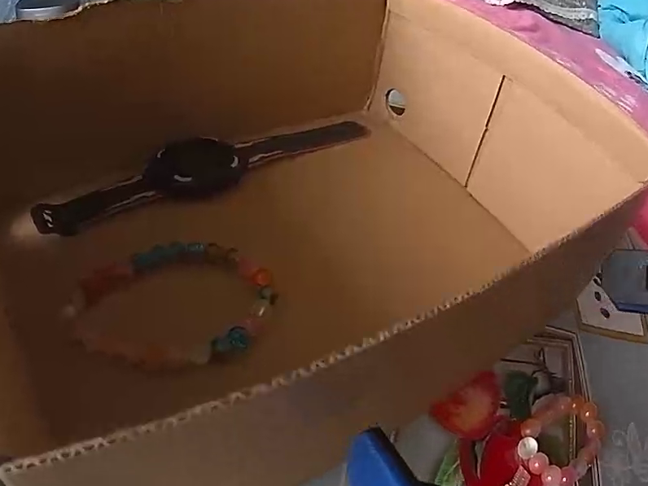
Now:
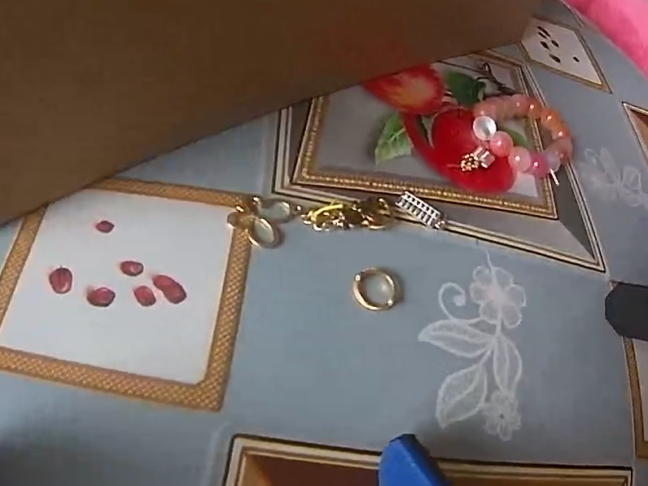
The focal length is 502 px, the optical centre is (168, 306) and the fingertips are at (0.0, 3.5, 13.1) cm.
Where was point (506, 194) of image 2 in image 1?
out of view
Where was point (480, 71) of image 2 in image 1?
[535, 361]
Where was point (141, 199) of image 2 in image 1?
out of view
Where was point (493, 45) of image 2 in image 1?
[550, 320]
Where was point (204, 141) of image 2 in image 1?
out of view
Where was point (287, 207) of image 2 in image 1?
out of view
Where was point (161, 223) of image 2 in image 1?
out of view
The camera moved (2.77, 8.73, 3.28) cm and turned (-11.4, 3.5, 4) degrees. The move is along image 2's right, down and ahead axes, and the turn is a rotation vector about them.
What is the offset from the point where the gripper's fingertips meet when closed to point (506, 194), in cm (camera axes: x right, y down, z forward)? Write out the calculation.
In image 1: out of view, so can't triangulate
Depth ≈ 15.4 cm
Right of the camera ≈ 12.7 cm
Down from the camera ≈ -4.2 cm
Offset = (right, down, depth) − fingertips = (12.7, -4.2, 15.4) − (0.0, 3.5, 13.1) = (12.7, -7.7, 2.3) cm
Between the fingers? no
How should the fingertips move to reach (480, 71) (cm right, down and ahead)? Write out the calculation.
In image 1: (535, 361)
Lens distortion: too large to triangulate
Depth ≈ 19.0 cm
Right of the camera ≈ 15.2 cm
Down from the camera ≈ -11.5 cm
Offset = (right, down, depth) − fingertips = (15.2, -11.5, 19.0) − (0.0, 3.5, 13.1) = (15.2, -15.0, 5.9) cm
Between the fingers? no
